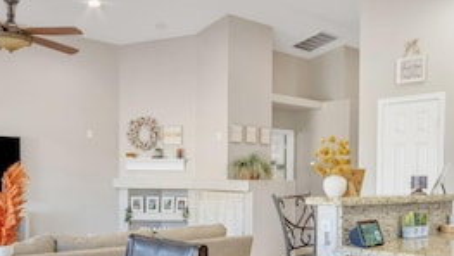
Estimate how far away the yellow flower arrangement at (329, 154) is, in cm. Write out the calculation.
Endpoints: (331, 135), (331, 175)
Actual span ≈ 22.2 cm
Span in the image = 175 - 135 = 40 px
Focal length ≈ 510 px
Distance from the camera = focal length · actual span / span in the image = 510 · 22.2 / 40 = 283.1 cm
